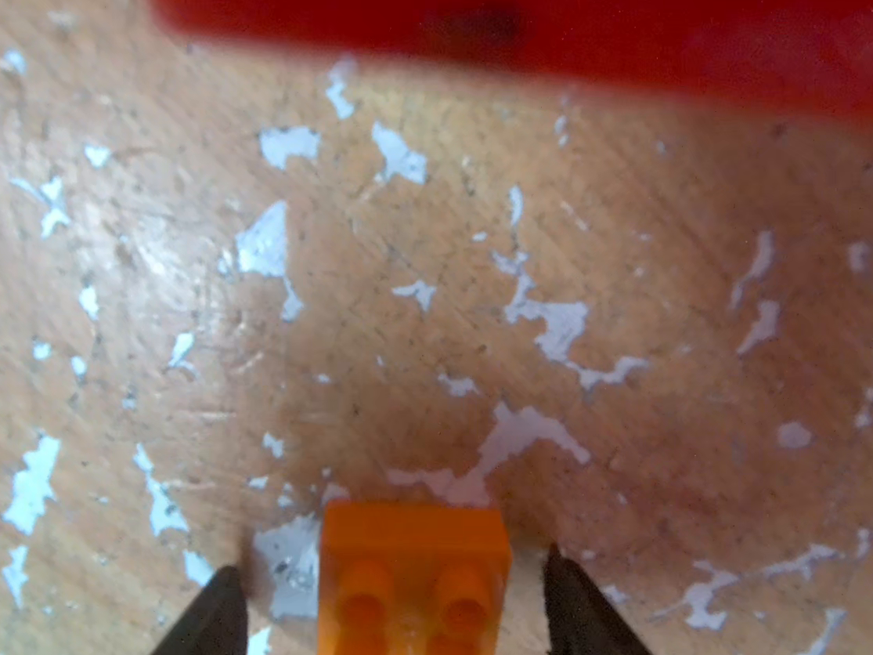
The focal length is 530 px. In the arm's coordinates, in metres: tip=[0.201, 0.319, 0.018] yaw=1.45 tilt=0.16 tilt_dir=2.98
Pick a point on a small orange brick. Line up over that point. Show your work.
Small orange brick: at (414, 606)
Where the gripper would land: (400, 592)
Error right in the image ~ 0.003 m
Error up in the image ~ 0.003 m
Image right, in the arm's axes = (cos(yaw), sin(yaw)) = (cos(1.45), sin(1.45)) = (0.121, 0.993)
Image up, in the arm's axes = (-sin(yaw), cos(yaw)) = (-0.993, 0.121)
Move = error right * image right + error up * image up = 0.003 * (0.121, 0.993) + 0.003 * (-0.993, 0.121) = (-0.003, 0.003) m
New position = tip + move = (0.201, 0.319) + (-0.003, 0.003) = (0.198, 0.322) m
Length of the move = sqrt((-0.003)**2 + 0.003**2) = 0.004 m
Already lined up (within 0.02 m)? 0.004 < 0.02, so yes
